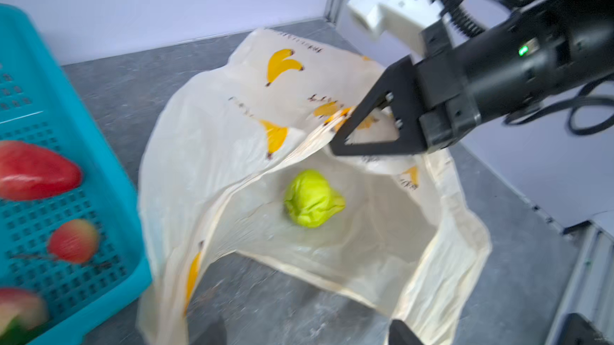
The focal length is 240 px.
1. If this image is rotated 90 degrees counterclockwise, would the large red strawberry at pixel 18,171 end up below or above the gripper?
Below.
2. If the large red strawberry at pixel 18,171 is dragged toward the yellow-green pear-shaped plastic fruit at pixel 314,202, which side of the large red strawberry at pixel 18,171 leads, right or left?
Right.
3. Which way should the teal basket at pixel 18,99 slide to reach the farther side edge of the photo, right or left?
Right.
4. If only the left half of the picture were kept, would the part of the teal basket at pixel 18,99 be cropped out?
No.
